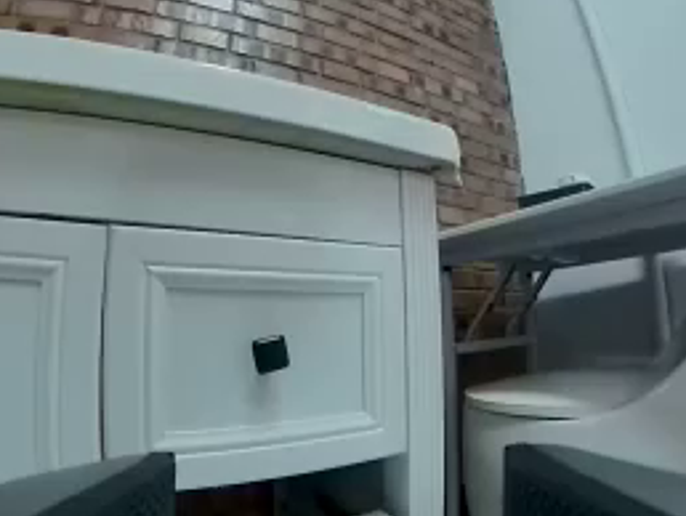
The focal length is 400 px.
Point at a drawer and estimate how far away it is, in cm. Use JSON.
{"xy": [192, 299], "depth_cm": 31.6}
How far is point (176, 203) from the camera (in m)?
0.32
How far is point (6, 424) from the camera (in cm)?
23.3
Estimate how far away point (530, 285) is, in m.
1.01
